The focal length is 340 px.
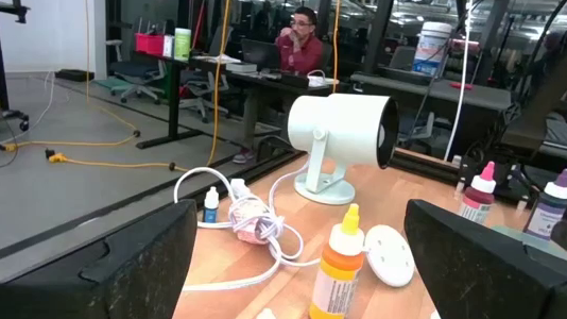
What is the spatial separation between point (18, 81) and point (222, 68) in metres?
3.441

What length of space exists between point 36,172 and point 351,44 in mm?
2489

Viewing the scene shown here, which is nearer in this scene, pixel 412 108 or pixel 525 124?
pixel 525 124

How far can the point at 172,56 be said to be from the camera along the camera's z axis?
2.290m

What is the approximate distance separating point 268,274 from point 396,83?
884 millimetres

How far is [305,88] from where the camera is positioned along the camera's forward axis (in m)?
2.045

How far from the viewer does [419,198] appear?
63.5 centimetres

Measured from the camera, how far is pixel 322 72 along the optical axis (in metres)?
2.491

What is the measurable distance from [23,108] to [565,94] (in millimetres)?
4090

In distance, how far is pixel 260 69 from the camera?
2.452m

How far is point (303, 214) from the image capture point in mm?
505

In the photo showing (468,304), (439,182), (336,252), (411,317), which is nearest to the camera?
(468,304)

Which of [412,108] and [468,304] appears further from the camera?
[412,108]

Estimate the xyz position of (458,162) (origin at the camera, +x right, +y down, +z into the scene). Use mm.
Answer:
(415, 6, 828)

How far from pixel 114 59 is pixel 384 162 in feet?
15.314

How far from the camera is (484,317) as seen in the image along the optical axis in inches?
2.97

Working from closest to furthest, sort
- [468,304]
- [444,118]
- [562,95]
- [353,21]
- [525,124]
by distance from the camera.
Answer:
[468,304] → [562,95] → [525,124] → [444,118] → [353,21]

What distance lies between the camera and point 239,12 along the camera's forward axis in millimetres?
3366

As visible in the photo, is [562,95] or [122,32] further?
[122,32]

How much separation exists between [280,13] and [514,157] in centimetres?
298.1

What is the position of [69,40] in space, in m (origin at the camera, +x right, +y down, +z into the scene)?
(-2.578, -1.426, 4.011)

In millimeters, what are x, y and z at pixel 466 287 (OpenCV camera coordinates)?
(42, 30, 81)

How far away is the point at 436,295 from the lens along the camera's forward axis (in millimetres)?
92
